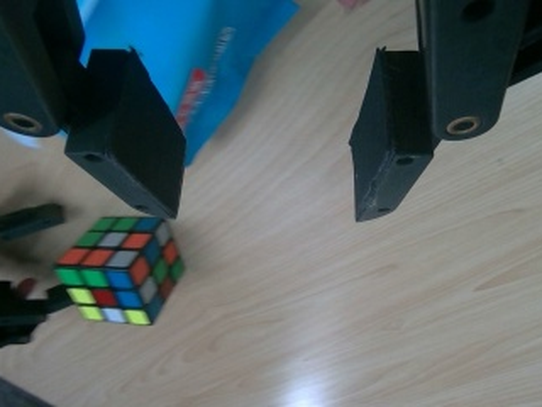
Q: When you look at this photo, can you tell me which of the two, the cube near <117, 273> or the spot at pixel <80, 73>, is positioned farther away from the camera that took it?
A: Looks like the cube near <117, 273>.
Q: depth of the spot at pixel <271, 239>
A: The spot at pixel <271, 239> sits about 27.5 cm away.
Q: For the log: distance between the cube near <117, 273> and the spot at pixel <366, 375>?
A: Roughly 24.9 cm.
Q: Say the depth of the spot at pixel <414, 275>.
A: 26.5 cm.
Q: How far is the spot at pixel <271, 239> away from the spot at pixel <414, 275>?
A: The distance is about 10.9 cm.
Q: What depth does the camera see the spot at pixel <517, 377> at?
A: Roughly 30.5 cm from the viewpoint.
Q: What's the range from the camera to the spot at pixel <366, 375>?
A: The spot at pixel <366, 375> sits about 34.8 cm away.
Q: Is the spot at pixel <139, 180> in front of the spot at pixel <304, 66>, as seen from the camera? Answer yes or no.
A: Yes
